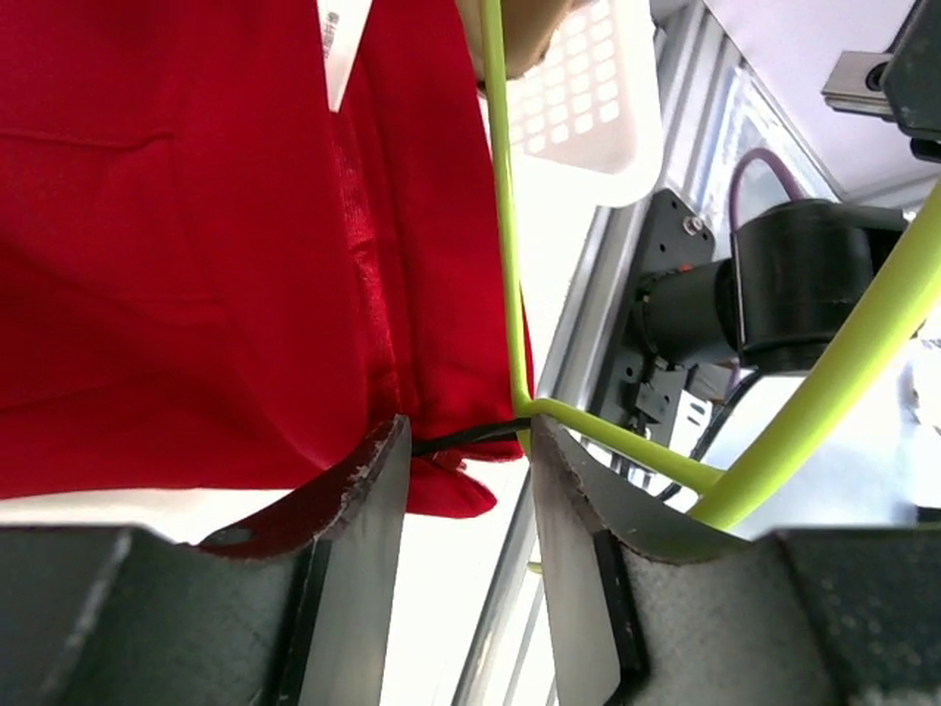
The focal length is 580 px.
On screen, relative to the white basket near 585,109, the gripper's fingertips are lower.
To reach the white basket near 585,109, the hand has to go right.
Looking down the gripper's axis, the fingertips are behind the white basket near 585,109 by 19.0 cm.
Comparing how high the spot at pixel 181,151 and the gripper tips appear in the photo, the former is higher.
